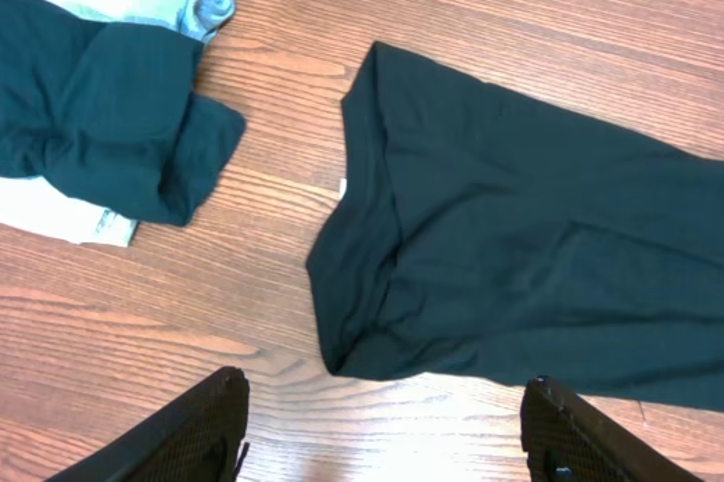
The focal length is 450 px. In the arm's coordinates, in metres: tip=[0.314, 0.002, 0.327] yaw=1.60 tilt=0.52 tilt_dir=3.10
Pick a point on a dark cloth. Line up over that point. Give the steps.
Dark cloth: pixel (74, 108)
Going straight down, the gripper lands at: (371, 292)
Gap right in the picture: about -0.255 m
Gap up in the picture: about 0.155 m
Picture right, in the arm's axes = (cos(yaw), sin(yaw)) = (cos(1.60), sin(1.60)) = (-0.029, 1.000)
Picture up, in the arm's axes = (-sin(yaw), cos(yaw)) = (-1.000, -0.029)
Move = gap right * picture right + gap up * picture up = -0.255 * (-0.029, 1.000) + 0.155 * (-1.000, -0.029) = (-0.148, -0.259) m
Target = tip + move = (0.314, 0.002) + (-0.148, -0.259) = (0.166, -0.257) m
Distance to move = sqrt((-0.148)^2 + (-0.259)^2) = 0.298 m
Lined up already (within 0.02 m)? 0.298 >= 0.02, so no
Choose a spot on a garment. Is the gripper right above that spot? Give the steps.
Garment: pixel (543, 247)
Going straight down, the gripper lands at: (371, 292)
Gap right in the picture: about 0.164 m
Gap up in the picture: about 0.045 m
Picture right, in the arm's axes = (cos(yaw), sin(yaw)) = (cos(1.60), sin(1.60)) = (-0.029, 1.000)
Picture up, in the arm's axes = (-sin(yaw), cos(yaw)) = (-1.000, -0.029)
Move = gap right * picture right + gap up * picture up = 0.164 * (-0.029, 1.000) + 0.045 * (-1.000, -0.029) = (-0.050, 0.163) m
Target = tip + move = (0.314, 0.002) + (-0.050, 0.163) = (0.264, 0.165) m
Distance to move = sqrt((-0.050)^2 + 0.163^2) = 0.170 m
Lined up (within 0.02 m)? 0.170 >= 0.02, so no
